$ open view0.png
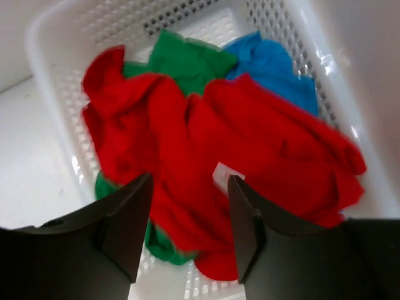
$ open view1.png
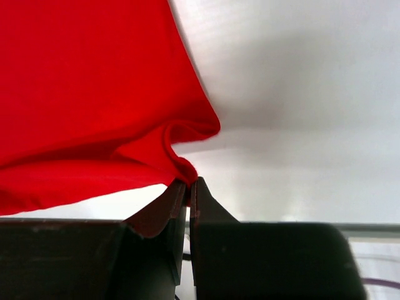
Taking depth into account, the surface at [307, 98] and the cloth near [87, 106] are 16.5 cm apart.
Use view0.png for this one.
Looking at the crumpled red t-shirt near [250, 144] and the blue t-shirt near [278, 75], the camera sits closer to the crumpled red t-shirt.
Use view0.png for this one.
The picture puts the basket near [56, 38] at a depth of 27.6 cm.
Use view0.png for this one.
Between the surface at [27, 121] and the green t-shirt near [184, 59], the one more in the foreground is the green t-shirt near [184, 59].
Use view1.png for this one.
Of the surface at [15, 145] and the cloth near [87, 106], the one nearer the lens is the cloth near [87, 106].
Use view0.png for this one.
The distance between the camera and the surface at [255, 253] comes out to 7.4 cm.
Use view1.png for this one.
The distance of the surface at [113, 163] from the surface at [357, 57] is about 19.9 cm.
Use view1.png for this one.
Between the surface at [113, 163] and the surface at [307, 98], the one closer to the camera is the surface at [307, 98].
